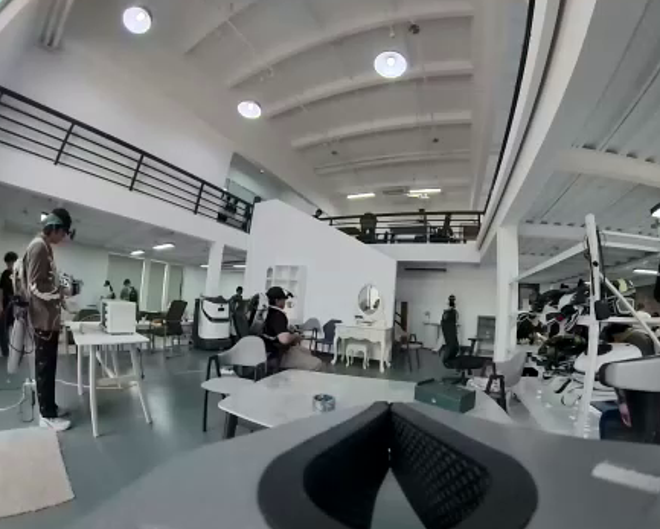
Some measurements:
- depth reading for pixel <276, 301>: 2.7 m
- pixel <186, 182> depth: 5.2 m
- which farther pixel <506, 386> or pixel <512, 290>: pixel <512, 290>
